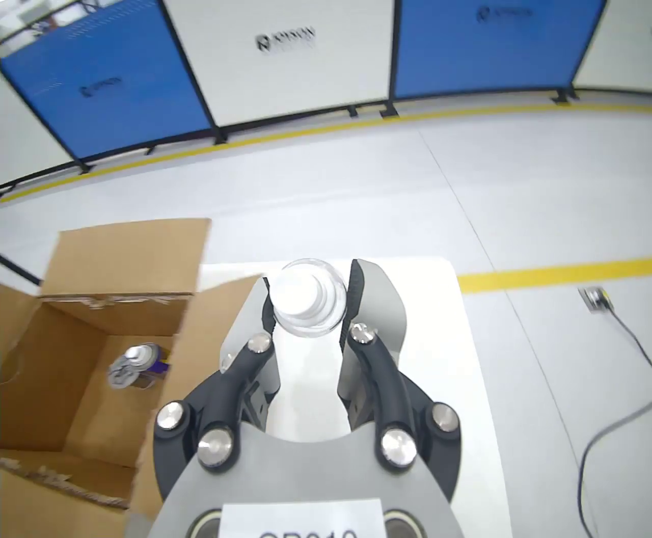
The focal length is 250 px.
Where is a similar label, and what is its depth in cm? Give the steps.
Position in the image: (303, 519)
Opposite edges: (221, 518), (383, 518)
Span in pixels = 383 − 221 = 162 px
Physical span ≈ 3.5 cm
Distance = focal length × physical span / span in pixels = 250 × 3.5 / 162 = 5.4 cm
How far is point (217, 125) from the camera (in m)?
2.10
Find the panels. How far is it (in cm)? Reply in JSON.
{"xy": [284, 56], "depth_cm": 170.9}
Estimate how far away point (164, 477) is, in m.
0.06
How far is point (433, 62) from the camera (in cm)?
170.1
